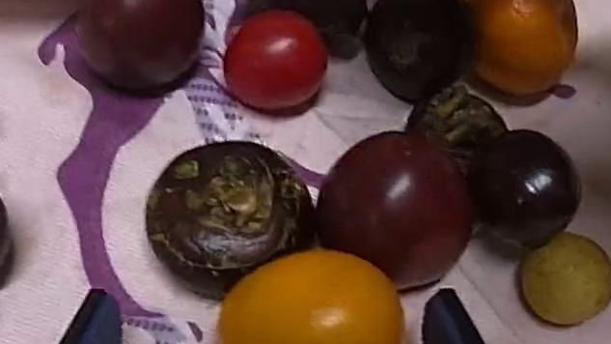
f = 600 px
<question>Tell me: is the red tomato near <276, 59> closer to or farther from the camera than the yellow-orange fruit near <313, 329>?</question>
<answer>Farther</answer>
<question>Pretend the robot grabs the orange near <523, 25> and brings it to the red tomato near <276, 59>. Does the gripper carry it left or right in the frame?</question>
<answer>Left</answer>
<question>From the camera's viewpoint, does the yellow-orange fruit near <313, 329> sit closer or farther than the orange near <523, 25>?</question>
<answer>Closer</answer>
<question>Moving the orange near <523, 25> horizontally to reach the yellow-orange fruit near <313, 329>: right or left?</question>
<answer>Left</answer>
<question>The yellow-orange fruit near <313, 329>: which way does the longan have to move to get there, right or left?</question>
<answer>Left</answer>
<question>Judging by the image, which way, down or up, should the red tomato near <276, 59> go to reach the yellow-orange fruit near <313, 329>?</question>
<answer>Down</answer>
<question>With the orange near <523, 25> as the fixed target, is the longan moved down or up in the image?</question>
<answer>Up</answer>
<question>Does the red tomato near <276, 59> measure less than 10mm in width? (Y/N)</question>
<answer>N</answer>
